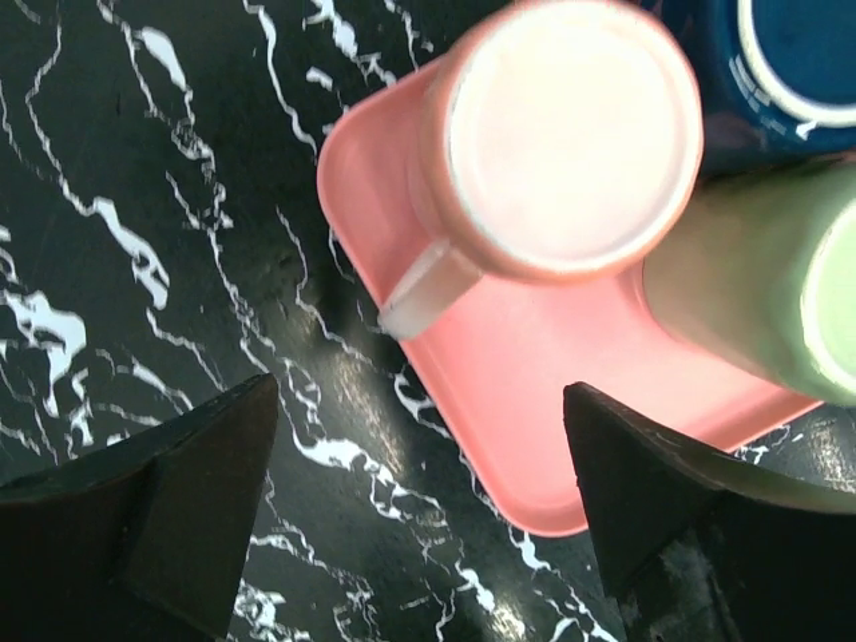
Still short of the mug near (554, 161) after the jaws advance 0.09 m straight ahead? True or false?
false
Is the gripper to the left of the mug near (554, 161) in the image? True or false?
true
